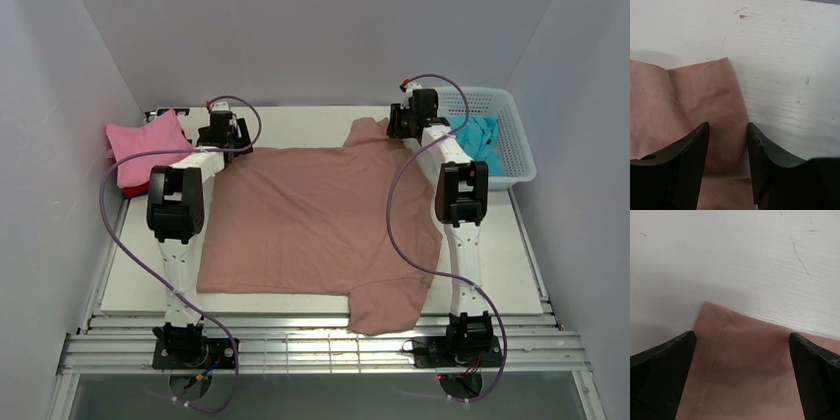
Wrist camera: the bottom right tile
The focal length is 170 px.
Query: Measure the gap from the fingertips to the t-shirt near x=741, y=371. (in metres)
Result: 0.038
